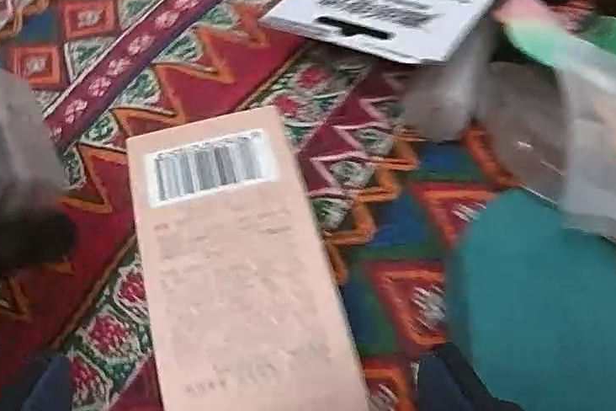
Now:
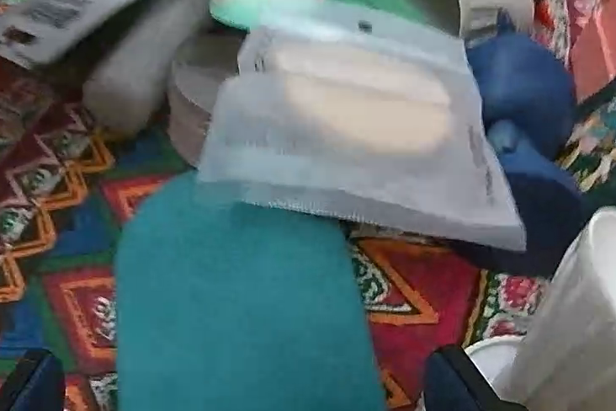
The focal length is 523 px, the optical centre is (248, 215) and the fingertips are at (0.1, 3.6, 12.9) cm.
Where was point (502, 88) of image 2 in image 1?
out of view
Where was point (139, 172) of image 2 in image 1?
[441, 177]
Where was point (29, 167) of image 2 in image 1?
[339, 157]
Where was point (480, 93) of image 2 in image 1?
out of view
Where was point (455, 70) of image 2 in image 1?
out of view
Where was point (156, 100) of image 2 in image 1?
[469, 116]
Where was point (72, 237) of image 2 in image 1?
[389, 231]
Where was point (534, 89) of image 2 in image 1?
out of view
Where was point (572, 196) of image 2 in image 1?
out of view
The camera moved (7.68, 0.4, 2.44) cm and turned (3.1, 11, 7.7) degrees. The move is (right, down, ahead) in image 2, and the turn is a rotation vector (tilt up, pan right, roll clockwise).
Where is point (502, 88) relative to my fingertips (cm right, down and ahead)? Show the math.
Same point in image 1: out of view, so can't triangulate
Estimated depth ≈ 17.9 cm
Right of the camera ≈ 9.7 cm
Down from the camera ≈ -4.9 cm
From the fingertips = (right, down, depth) - fingertips = (9.7, -4.9, 17.9) - (0.1, 3.6, 12.9) = (9.6, -8.5, 5.0) cm
Between the fingers? no
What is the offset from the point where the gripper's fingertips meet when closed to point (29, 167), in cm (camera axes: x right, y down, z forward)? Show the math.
Same point in image 1: (339, 157)
Lens distortion: too large to triangulate
Estimated depth ≈ 18.8 cm
Right of the camera ≈ -8.4 cm
Down from the camera ≈ -1.9 cm
From the fingertips = (right, down, depth) - fingertips = (-8.4, -1.9, 18.8) - (0.1, 3.6, 12.9) = (-8.5, -5.5, 5.9) cm
Between the fingers? no
